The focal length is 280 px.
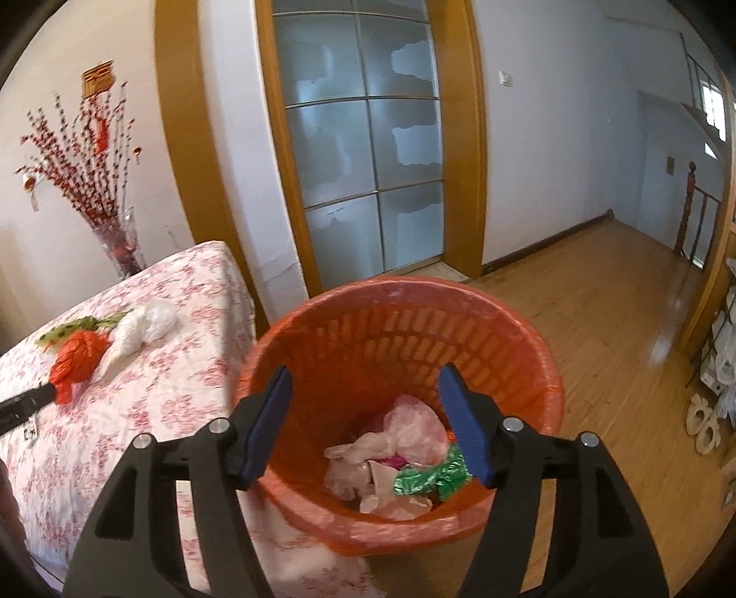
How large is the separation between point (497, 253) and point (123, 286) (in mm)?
1852

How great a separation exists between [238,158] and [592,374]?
166.5 cm

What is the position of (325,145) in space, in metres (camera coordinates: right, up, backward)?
(-0.193, 0.734, -1.185)

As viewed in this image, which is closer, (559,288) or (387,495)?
(387,495)

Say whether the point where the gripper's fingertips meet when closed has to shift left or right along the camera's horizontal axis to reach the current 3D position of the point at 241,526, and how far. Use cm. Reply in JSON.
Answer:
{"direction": "left", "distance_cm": 2.8}

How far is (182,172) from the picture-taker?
28.26 inches

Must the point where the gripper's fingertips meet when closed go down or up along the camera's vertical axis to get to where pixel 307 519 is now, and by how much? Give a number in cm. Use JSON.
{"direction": "down", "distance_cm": 9.6}

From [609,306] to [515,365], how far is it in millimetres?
1698

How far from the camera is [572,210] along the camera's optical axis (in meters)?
1.93

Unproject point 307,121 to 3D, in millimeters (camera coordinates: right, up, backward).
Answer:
(-267, 821, -1089)

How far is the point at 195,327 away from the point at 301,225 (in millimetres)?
789

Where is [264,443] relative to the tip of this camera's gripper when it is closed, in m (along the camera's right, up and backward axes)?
(-0.034, -0.009, 0.052)

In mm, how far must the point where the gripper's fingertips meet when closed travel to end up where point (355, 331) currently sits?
226

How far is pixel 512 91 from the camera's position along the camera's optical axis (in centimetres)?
111.0

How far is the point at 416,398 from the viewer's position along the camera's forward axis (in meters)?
0.42

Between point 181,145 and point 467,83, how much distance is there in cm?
130.3

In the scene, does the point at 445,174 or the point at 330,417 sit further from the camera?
the point at 445,174

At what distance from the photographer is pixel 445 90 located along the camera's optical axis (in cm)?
118.5

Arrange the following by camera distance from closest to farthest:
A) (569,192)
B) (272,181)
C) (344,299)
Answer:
(344,299)
(272,181)
(569,192)

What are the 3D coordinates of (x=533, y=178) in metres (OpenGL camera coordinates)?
(1.106, 0.808, -1.504)

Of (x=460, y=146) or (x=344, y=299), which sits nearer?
(x=344, y=299)

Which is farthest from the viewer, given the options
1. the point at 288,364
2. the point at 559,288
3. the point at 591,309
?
the point at 559,288

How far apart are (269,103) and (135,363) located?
0.89m

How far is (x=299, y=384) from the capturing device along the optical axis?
302 millimetres

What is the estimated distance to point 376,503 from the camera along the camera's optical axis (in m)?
0.28

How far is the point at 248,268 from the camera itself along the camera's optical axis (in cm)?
100.7

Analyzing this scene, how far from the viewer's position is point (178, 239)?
827 mm
